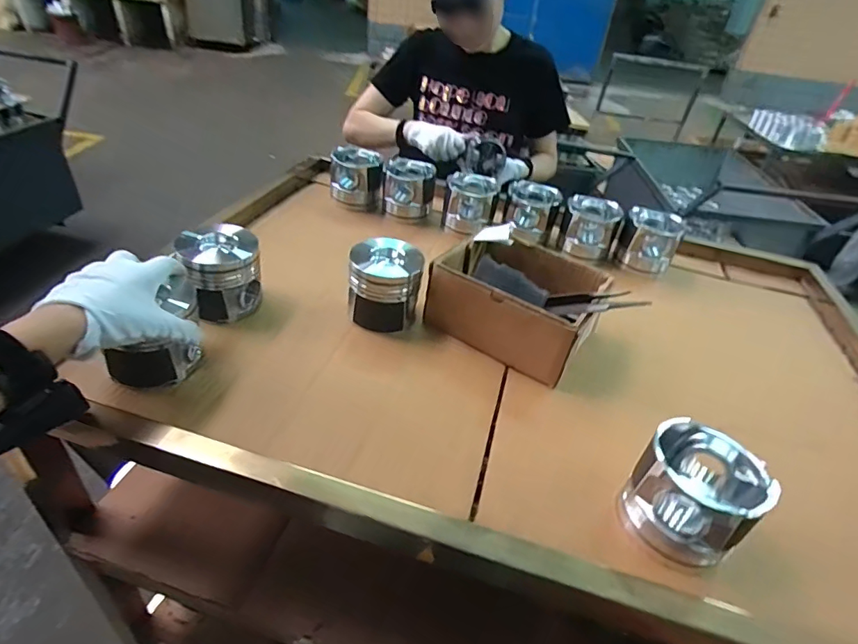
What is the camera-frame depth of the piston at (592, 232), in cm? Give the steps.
Edge pixels: (597, 197), (586, 259)
Physical span across the line of sight ~ 11.4 cm
Span in pixels = sqrt((597 - 586)**2 + (259 - 197)**2) = 63 px
Focal length ~ 490 px
Distance from the camera = focal length * physical span / span in pixels = 490 * 11.4 / 63 = 88.7 cm
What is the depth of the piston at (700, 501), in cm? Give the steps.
Edge pixels: (655, 428), (774, 507)
Physical span across the line of sight ~ 12.6 cm
Span in pixels = sqrt((774 - 655)**2 + (507 - 428)**2) = 143 px
Distance from the camera = focal length * physical span / span in pixels = 490 * 12.6 / 143 = 43.2 cm
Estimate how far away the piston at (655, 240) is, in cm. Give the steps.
Edge pixels: (657, 210), (641, 272)
Physical span across the line of sight ~ 11.1 cm
Span in pixels = sqrt((657 - 641)**2 + (272 - 210)**2) = 64 px
Distance from the camera = focal length * physical span / span in pixels = 490 * 11.1 / 64 = 85.0 cm
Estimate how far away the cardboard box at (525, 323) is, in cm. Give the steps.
Edge pixels: (432, 261), (588, 335)
Physical span across the line of sight ~ 22.9 cm
Span in pixels = sqrt((588 - 432)**2 + (335 - 261)**2) = 173 px
Distance from the camera = focal length * physical span / span in pixels = 490 * 22.9 / 173 = 64.9 cm
